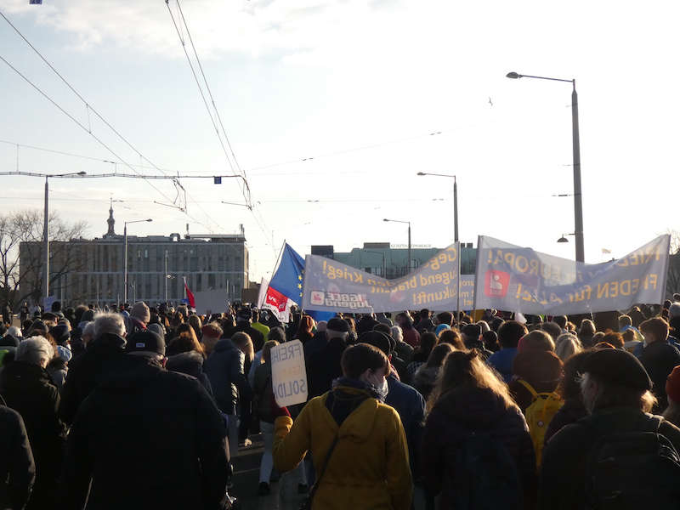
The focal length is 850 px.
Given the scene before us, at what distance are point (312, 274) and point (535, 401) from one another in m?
8.74

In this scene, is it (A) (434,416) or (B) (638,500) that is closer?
(B) (638,500)

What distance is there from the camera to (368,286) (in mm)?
13828

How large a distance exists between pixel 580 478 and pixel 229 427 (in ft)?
21.7

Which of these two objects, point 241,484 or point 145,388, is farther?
point 241,484

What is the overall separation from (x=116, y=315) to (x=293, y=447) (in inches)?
97.4

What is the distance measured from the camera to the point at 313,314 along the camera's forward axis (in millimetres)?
15461

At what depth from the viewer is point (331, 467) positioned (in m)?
4.38

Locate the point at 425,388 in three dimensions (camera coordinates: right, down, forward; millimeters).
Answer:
(702, 1093, 6973)

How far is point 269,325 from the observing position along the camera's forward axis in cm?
2209

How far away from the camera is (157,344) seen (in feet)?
14.5

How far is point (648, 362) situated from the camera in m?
7.71

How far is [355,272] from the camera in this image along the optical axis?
45.9 feet

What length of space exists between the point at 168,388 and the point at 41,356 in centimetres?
261

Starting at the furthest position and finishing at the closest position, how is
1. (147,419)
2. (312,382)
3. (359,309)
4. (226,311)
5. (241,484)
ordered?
(226,311), (359,309), (241,484), (312,382), (147,419)

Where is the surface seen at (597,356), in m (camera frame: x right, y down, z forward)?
(1.14, 0.45, 3.74)

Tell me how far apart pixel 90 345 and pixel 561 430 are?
364 centimetres

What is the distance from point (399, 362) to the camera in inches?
360

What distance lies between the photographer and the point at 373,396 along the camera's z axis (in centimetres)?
457

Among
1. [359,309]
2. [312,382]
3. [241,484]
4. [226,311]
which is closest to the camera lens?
[312,382]

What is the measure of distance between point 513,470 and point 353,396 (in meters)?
0.91

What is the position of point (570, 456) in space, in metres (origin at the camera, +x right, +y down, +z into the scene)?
(0.98, 0.85, 3.59)

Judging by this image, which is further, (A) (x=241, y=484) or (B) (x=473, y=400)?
(A) (x=241, y=484)
